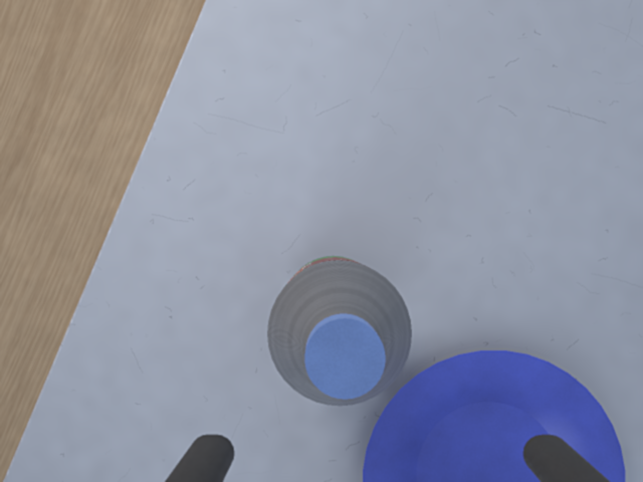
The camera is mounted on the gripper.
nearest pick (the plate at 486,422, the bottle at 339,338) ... the bottle
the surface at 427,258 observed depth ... 37.0 cm
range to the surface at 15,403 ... 99.4 cm
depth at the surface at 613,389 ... 36.9 cm
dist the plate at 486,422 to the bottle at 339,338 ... 22.6 cm
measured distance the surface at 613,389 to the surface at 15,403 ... 103.7 cm
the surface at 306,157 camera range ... 37.0 cm
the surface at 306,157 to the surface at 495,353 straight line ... 19.1 cm
